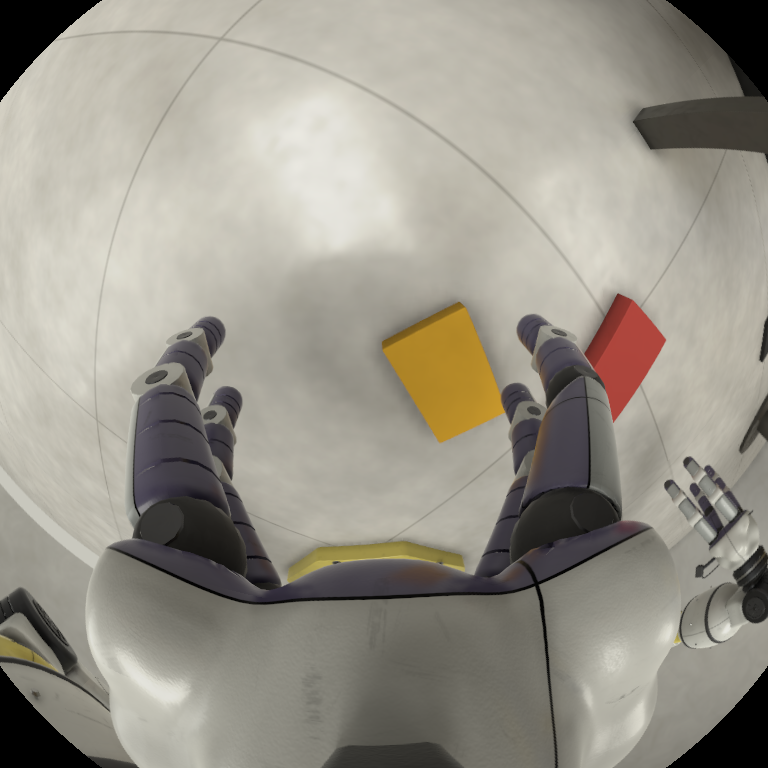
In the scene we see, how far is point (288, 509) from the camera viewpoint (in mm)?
584

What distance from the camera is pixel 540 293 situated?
14.07 inches

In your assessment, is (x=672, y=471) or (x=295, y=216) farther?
(x=672, y=471)

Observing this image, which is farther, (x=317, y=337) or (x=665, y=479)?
(x=665, y=479)

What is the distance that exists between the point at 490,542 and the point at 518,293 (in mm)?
347

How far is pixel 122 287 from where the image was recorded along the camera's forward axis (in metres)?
0.311

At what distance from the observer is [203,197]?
0.268 metres

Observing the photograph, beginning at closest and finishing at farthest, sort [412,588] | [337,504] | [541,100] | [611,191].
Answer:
[412,588], [541,100], [611,191], [337,504]

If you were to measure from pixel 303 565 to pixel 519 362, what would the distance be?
76.3 cm

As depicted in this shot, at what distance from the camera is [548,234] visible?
313 mm

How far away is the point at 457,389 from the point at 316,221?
29.3 cm

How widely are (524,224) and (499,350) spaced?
0.187 metres

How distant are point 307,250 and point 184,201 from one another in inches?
7.87

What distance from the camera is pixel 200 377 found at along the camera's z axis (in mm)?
124

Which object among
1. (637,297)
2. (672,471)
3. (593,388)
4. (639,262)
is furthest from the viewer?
(672,471)

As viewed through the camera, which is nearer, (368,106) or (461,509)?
(368,106)

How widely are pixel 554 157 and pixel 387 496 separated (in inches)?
26.02

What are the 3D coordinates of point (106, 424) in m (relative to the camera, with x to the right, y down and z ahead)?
(-0.661, 0.097, 0.452)

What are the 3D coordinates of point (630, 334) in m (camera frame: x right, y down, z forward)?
(0.409, -0.082, 0.348)

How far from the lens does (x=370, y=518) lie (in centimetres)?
60.6

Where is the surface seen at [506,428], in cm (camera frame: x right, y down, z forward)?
(22.1, 8.0, 48.3)

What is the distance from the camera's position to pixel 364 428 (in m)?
0.467

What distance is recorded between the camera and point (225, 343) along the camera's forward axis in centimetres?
37.8
